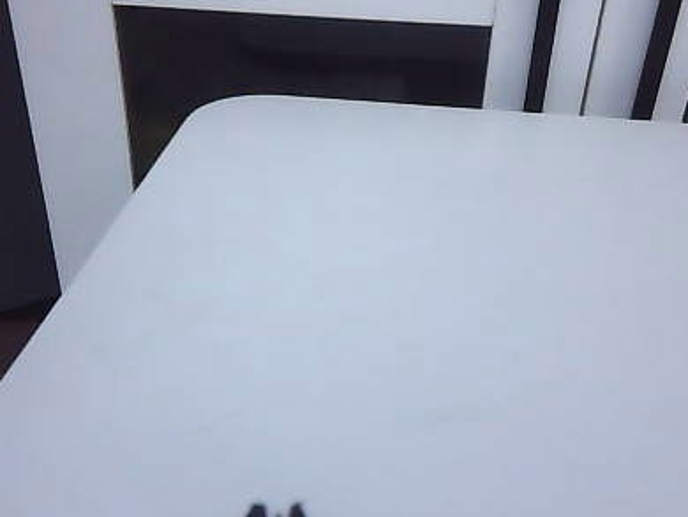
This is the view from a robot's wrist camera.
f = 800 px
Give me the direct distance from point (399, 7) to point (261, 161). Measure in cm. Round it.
16 cm
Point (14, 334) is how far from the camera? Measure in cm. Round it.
153 cm
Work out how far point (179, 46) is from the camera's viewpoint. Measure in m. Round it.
0.56 m
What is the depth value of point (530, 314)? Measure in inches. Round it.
13 in
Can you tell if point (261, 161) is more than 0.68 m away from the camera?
no
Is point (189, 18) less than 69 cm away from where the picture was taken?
yes
